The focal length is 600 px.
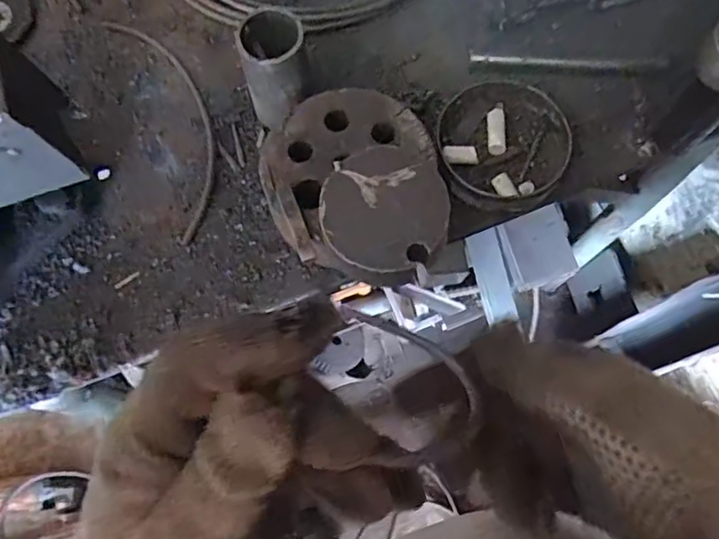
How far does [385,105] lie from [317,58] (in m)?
0.099

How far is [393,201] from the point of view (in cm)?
32.5

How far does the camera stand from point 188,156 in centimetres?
41.9

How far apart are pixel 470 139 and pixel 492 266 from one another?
667 millimetres

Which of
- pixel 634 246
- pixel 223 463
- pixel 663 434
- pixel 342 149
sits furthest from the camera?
pixel 634 246

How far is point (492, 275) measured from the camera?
3.477 feet

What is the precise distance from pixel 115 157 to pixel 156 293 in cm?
10.8

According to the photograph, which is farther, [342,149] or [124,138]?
[124,138]

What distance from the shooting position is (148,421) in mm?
191

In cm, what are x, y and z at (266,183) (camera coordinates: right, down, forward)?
(-5.7, -5.3, 36.5)

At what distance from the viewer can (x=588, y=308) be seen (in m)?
1.161

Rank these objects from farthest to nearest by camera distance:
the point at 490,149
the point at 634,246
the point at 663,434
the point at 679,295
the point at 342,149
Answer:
1. the point at 634,246
2. the point at 679,295
3. the point at 490,149
4. the point at 342,149
5. the point at 663,434

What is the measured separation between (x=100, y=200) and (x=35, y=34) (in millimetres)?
150

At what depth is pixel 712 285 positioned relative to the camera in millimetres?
869

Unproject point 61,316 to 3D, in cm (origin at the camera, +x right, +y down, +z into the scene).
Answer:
(-18.9, 3.0, 38.0)

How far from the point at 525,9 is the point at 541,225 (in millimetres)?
623

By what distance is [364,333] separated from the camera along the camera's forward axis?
3.984ft

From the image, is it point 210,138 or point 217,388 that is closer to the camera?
point 217,388

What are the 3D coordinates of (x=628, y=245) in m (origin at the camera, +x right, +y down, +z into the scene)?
(0.495, -0.044, 1.098)

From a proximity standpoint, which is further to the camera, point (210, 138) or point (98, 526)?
point (210, 138)

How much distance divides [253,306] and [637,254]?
0.910 metres

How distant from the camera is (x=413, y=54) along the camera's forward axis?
444 millimetres

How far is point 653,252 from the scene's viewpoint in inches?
41.20
